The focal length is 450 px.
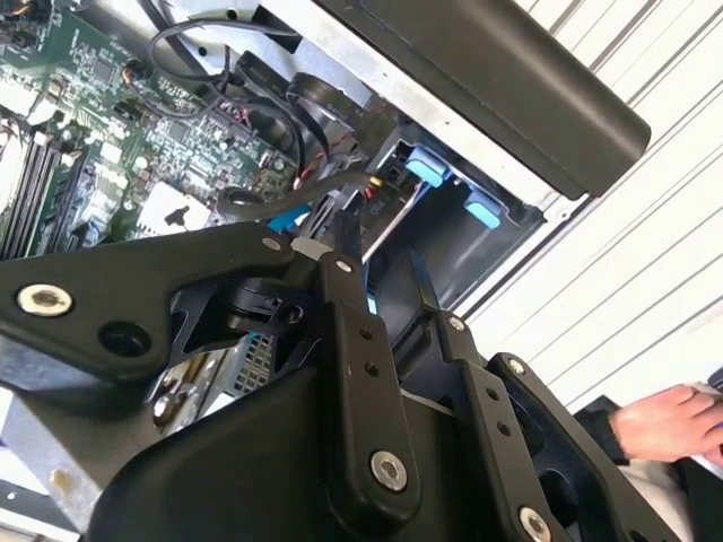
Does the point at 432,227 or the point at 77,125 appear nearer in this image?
the point at 432,227

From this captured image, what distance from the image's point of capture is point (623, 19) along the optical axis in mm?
278

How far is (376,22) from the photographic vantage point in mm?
146

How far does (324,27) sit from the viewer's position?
14.8 centimetres

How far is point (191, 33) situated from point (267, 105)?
2.71 inches

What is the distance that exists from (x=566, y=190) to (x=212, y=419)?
0.155 metres

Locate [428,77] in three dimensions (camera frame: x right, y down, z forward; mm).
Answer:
(24, -66, 154)

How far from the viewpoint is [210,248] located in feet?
0.315

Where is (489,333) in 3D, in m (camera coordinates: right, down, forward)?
(0.122, 0.061, 0.421)

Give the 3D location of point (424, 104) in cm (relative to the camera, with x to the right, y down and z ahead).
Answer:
(2.3, -5.9, 15.9)

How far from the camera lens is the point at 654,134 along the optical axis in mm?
314

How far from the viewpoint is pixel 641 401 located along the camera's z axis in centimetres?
59.9

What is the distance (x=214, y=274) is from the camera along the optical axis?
90 millimetres

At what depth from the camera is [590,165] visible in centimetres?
16.7

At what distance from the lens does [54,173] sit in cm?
31.9

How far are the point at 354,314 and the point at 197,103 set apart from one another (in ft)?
0.886

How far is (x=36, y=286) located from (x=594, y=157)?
0.174 m

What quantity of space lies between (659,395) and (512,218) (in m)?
0.548

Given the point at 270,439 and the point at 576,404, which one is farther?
the point at 576,404

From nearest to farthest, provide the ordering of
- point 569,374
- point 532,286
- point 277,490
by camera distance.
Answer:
point 277,490, point 532,286, point 569,374

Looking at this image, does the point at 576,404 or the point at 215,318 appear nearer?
the point at 215,318

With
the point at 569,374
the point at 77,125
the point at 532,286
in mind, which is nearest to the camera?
the point at 77,125
